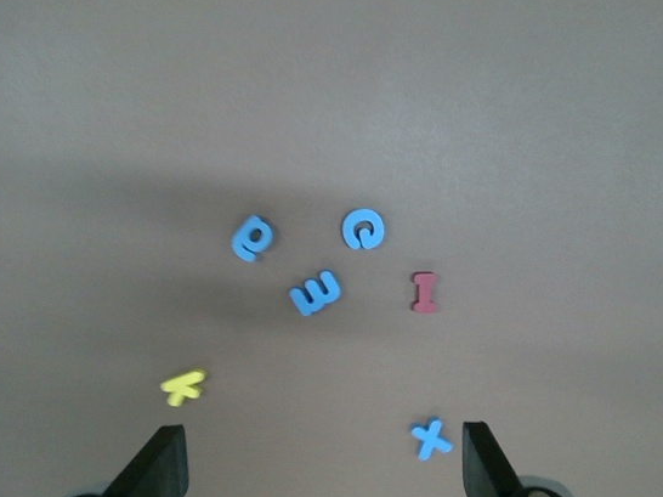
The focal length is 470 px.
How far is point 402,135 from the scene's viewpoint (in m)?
0.352

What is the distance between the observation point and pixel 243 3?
341 millimetres

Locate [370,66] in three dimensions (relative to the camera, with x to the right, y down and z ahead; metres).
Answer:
(0.029, -0.133, 0.345)

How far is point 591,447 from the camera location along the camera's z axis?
389 mm

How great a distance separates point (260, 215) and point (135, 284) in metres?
0.114

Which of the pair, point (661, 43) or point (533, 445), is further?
point (533, 445)

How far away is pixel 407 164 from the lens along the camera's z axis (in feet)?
1.165

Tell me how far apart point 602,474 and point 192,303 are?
0.381m

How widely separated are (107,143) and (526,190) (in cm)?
31.9

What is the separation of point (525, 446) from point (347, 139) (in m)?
0.298

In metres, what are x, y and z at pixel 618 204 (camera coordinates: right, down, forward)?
(0.224, -0.034, 0.355)

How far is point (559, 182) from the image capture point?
353mm

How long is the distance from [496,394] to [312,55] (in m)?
0.305

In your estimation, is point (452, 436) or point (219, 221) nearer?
point (219, 221)

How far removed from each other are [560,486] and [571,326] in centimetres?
14.8

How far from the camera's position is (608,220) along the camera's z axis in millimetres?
357

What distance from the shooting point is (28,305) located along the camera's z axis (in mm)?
383

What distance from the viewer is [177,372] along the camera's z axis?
15.26 inches

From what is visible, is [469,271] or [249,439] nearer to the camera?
[469,271]

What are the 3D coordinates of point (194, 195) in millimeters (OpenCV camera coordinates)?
(-103, -41, 364)

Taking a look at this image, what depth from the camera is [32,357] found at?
1.278 feet
